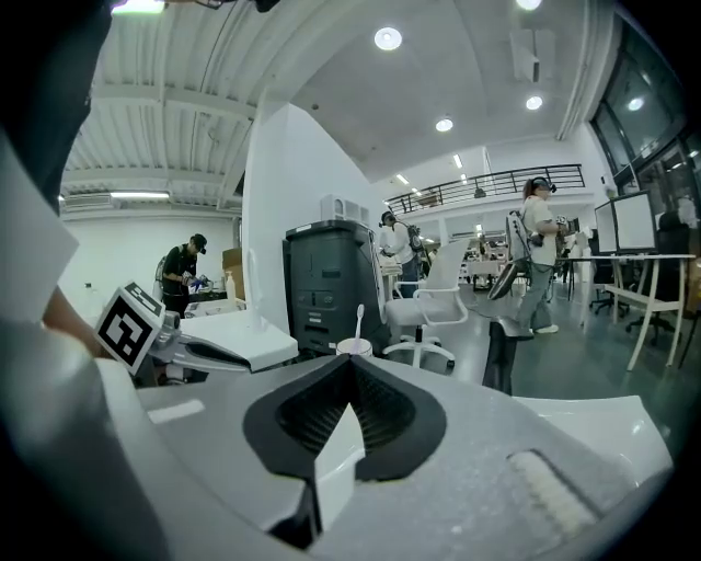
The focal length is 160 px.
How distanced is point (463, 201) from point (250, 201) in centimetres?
561.6

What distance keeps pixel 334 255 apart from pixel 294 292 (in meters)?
0.414

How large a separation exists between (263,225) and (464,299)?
11.224ft

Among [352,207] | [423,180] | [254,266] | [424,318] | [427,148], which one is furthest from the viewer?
[423,180]

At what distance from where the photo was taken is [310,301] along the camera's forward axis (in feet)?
3.459

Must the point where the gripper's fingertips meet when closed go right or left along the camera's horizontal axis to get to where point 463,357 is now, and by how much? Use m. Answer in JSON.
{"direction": "right", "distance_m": 0.875}

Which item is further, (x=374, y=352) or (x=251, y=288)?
(x=374, y=352)

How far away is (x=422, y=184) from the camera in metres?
5.707

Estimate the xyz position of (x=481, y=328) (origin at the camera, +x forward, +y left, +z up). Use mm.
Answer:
(1523, -1440, -560)

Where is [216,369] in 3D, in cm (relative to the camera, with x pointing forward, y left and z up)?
(15.0, 16.0, -11.0)

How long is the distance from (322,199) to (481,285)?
424.3 centimetres

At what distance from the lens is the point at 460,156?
434.4cm

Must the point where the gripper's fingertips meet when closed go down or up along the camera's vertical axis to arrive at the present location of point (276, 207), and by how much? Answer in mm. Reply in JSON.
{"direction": "up", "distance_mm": 547}

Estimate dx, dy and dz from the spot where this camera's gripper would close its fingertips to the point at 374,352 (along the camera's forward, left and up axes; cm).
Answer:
(96.4, -16.2, -45.6)

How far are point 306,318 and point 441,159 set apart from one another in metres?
6.760

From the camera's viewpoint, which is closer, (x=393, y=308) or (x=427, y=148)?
(x=393, y=308)

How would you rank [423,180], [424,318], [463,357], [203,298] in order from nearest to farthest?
[424,318]
[463,357]
[203,298]
[423,180]

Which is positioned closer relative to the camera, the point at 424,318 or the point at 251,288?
the point at 251,288

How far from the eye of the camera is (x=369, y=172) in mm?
5758

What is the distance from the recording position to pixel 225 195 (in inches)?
100.76

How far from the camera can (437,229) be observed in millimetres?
5430

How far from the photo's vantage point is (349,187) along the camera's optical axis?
2.931 m

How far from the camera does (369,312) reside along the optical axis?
1067 mm

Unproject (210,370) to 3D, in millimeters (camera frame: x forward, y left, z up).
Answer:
(143, 163, -108)

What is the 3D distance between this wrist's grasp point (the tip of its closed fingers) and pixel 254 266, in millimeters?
470

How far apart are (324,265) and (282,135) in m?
1.148

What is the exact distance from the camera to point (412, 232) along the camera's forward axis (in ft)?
6.954
